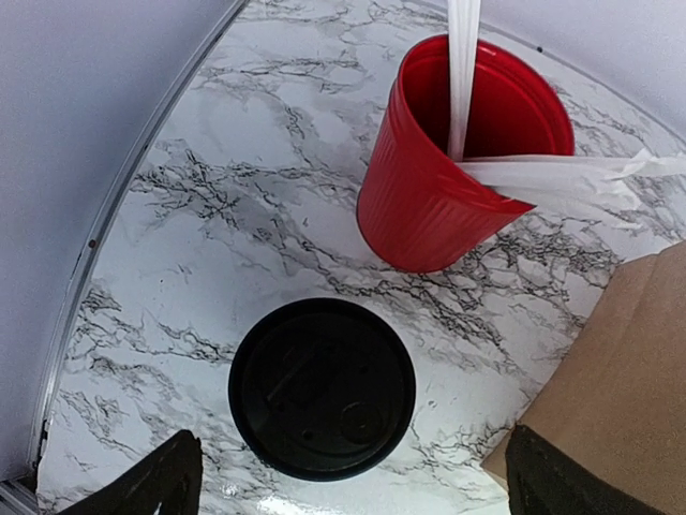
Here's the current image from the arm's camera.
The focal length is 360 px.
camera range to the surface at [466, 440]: 26.4 cm
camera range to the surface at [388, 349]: 16.0 cm
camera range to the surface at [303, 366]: 15.3 cm
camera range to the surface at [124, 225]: 28.2 cm
